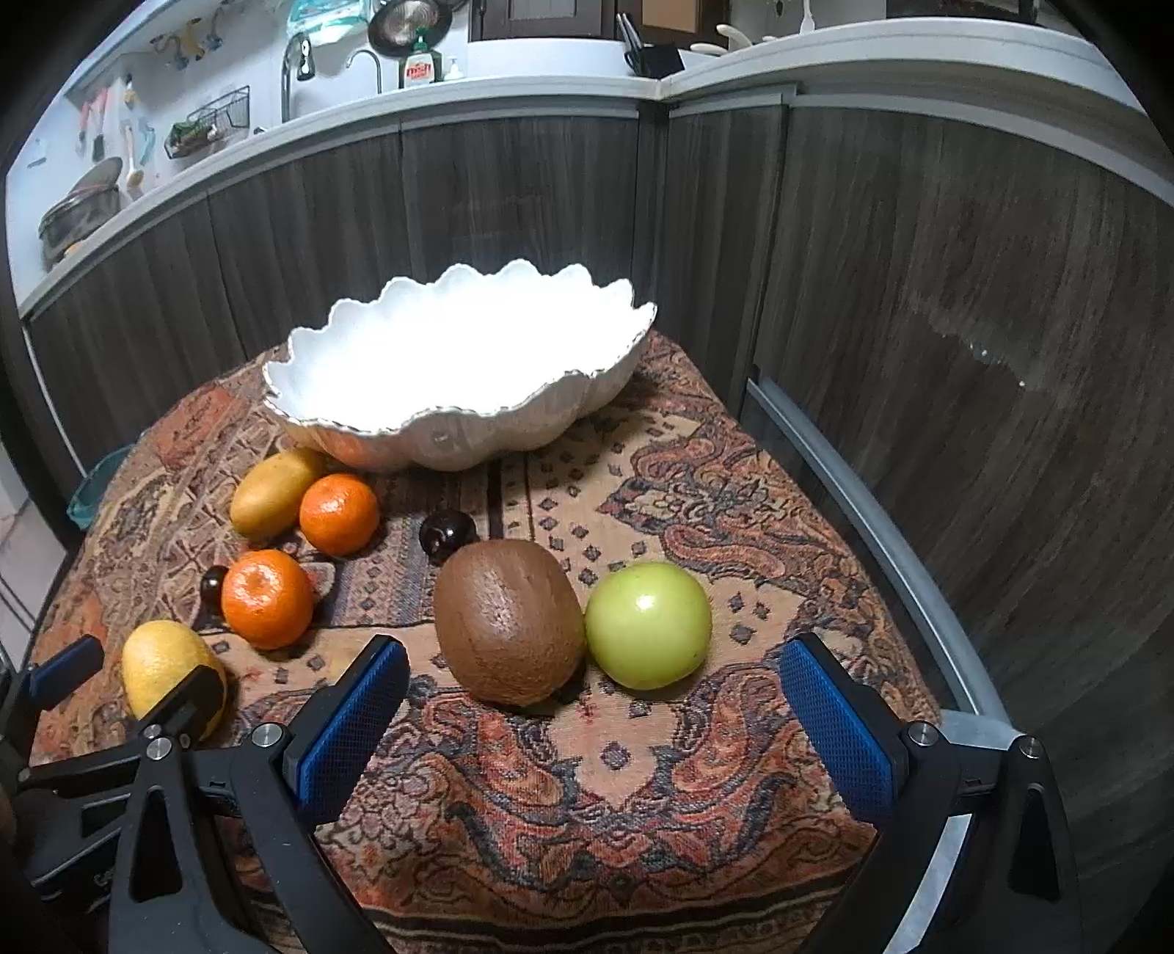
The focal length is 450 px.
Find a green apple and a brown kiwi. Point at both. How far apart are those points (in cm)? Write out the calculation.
Green apple: pixel (650, 617), depth ≈ 14.9 cm
Brown kiwi: pixel (511, 637), depth ≈ 14.0 cm
Offset in the image plane ≈ 4.6 cm
Depth offset = 14.9 - 14.0 = 0.9 cm
Total distance = sqrt(offset in the image plane^2 + depth offset^2) = sqrt(4.6^2 + 0.9^2) = 4.7 cm
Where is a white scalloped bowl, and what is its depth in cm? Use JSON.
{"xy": [454, 372], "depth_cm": 35.0}
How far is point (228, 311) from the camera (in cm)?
61.1
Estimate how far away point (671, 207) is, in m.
0.618
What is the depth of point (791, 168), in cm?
31.9
